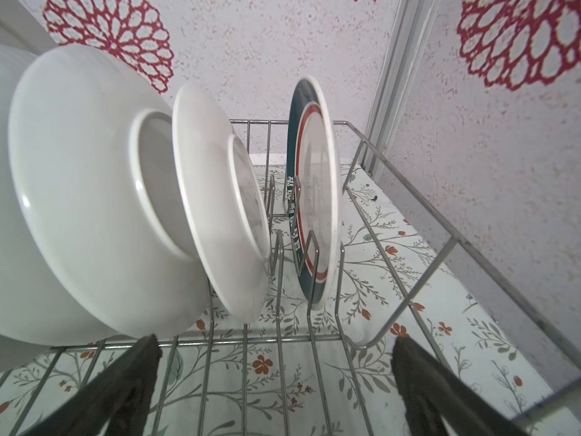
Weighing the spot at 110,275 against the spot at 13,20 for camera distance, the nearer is the spot at 110,275.
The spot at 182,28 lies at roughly 35.9 cm from the camera.
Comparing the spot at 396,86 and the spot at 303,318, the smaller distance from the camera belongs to the spot at 303,318.
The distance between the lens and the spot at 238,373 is 19.3 cm.
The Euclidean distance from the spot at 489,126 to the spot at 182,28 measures 44.4 cm.
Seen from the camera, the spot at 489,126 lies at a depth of 31.1 cm.
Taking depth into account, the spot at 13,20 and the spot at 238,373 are 29.5 cm apart.
